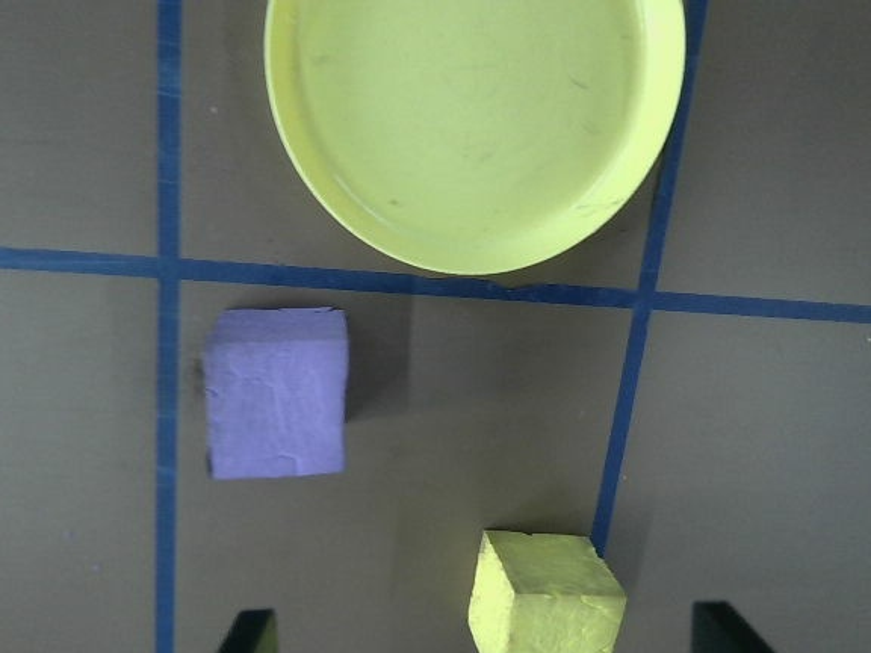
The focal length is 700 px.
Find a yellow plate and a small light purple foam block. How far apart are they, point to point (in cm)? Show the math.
Yellow plate: at (472, 135), depth ~ 32.7 cm
Small light purple foam block: at (277, 363), depth ~ 28.8 cm
Offset across the image ~ 13.5 cm
Depth offset = 32.7 - 28.8 = 3.9 cm
Distance = sqrt(offset across the image**2 + depth offset**2) = sqrt(13.5**2 + 3.9**2) = 14.1 cm
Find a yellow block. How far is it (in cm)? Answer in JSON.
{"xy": [546, 612], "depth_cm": 33.9}
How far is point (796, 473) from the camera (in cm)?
41.1
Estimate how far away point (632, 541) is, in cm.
40.8
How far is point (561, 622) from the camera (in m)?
0.342
